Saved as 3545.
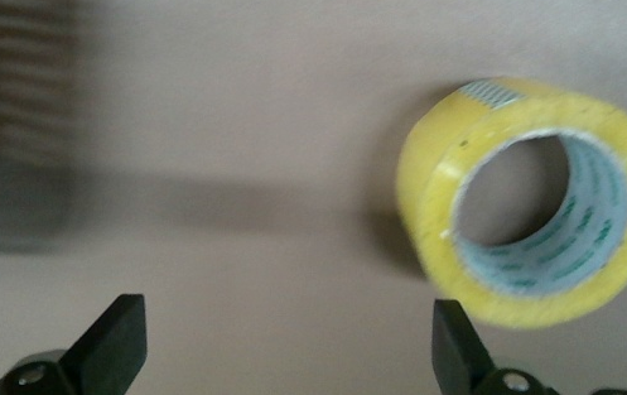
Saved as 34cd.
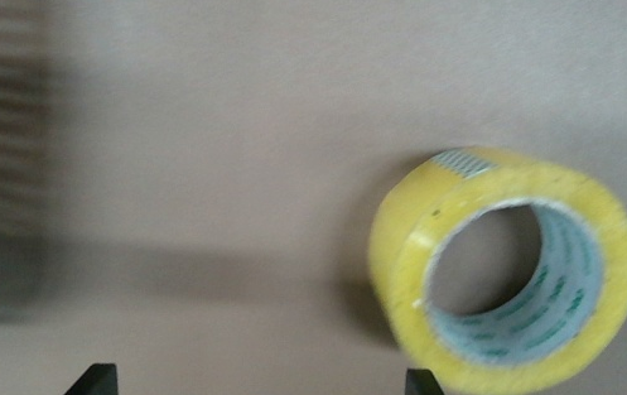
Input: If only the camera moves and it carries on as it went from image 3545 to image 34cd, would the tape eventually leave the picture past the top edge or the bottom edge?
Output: The bottom edge.
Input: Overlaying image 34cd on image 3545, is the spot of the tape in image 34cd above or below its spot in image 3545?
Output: Below.
